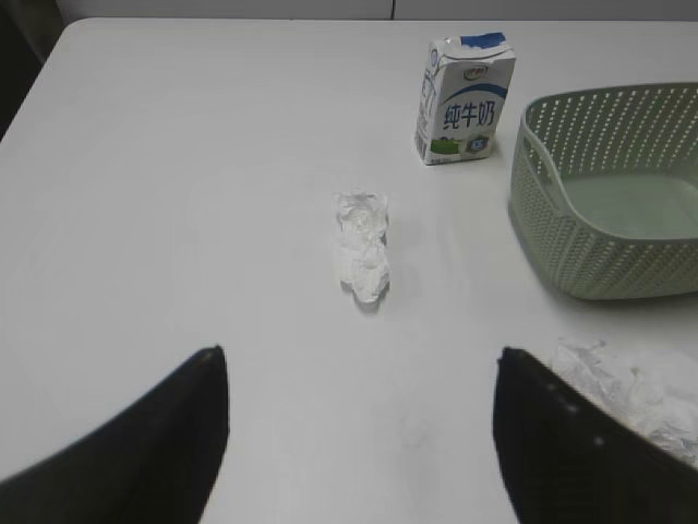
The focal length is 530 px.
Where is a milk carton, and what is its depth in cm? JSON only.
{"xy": [466, 98], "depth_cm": 44.7}
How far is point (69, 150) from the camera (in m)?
0.488
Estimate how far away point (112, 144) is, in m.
0.495
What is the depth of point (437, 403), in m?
0.346
